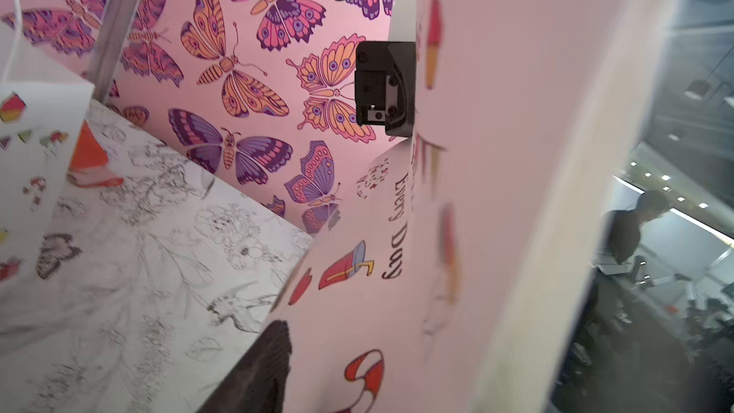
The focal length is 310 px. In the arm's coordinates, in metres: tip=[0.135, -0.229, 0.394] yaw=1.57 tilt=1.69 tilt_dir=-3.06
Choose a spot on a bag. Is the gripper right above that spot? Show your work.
Bag: pixel (19, 115)
Going straight down, the gripper lands: below the image
Gap right in the image ~ -0.296 m
Gap up in the image ~ 0.205 m
Image right, in the arm's axes = (cos(yaw), sin(yaw)) = (cos(1.57), sin(1.57)) = (0.001, 1.000)
Image up, in the arm's axes = (-sin(yaw), cos(yaw)) = (-1.000, 0.001)
Move = gap right * image right + gap up * image up = -0.296 * (0.001, 1.000) + 0.205 * (-1.000, 0.001) = (-0.205, -0.296) m
Goal = tip + move = (0.135, -0.229) + (-0.205, -0.296) = (-0.070, -0.525) m
Distance to move = sqrt((-0.205)**2 + (-0.296)**2) = 0.360 m
Lined up (within 0.02 m)? 0.360 >= 0.02, so no
